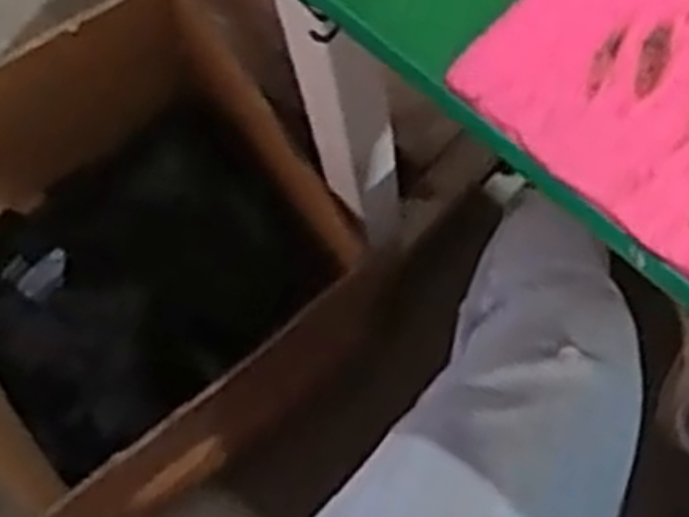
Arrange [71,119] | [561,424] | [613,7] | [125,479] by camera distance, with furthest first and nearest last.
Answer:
[71,119] → [125,479] → [561,424] → [613,7]

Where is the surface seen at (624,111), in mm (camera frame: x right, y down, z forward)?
(92, -48, 364)

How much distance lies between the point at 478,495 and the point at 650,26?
292mm

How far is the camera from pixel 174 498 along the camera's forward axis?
1.04 meters

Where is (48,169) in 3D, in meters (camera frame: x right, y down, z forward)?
(-0.283, -0.086, 1.119)

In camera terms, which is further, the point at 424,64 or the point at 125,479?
the point at 125,479

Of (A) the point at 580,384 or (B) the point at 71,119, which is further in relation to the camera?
(B) the point at 71,119

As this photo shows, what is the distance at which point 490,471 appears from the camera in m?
0.59

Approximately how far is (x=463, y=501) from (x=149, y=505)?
0.50 m

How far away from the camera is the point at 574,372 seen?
638mm

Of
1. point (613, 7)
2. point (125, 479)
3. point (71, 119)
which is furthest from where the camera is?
point (71, 119)

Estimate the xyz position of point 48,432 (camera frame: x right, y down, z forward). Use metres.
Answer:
(-0.269, 0.157, 1.088)

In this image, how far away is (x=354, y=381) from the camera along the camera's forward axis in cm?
106.7

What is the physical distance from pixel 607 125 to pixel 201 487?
774mm

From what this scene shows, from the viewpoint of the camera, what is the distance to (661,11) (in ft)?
1.21

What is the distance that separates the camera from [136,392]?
3.647ft

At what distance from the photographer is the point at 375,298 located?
3.561ft

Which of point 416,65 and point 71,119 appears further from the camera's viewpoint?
point 71,119

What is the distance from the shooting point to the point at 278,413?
1.06m

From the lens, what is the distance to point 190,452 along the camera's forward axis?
100.6 centimetres

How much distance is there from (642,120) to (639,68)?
1.8cm

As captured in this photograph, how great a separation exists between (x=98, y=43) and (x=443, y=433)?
1.771 ft

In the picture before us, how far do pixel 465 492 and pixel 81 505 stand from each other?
37.6 centimetres
